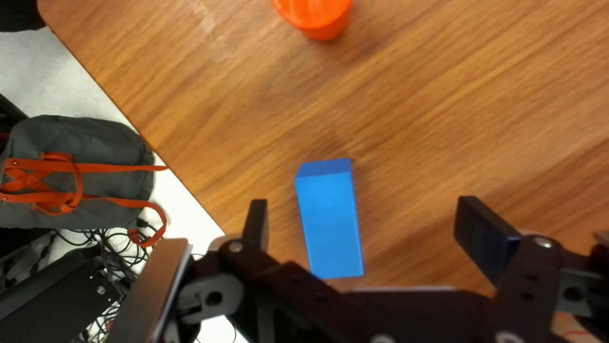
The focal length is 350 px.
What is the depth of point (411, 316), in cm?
8.6
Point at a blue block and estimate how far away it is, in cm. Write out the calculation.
Position in the image: (330, 224)
Edge pixels: (321, 161), (336, 278)
Apparent size = √((336 − 321)² + (278 − 161)²) = 118 px
True size ≈ 6.4 cm
Distance from the camera = focal length × true size ÷ apparent size = 350 × 6.4 ÷ 118 = 19.0 cm
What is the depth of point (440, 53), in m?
0.180
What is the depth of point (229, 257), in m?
0.108
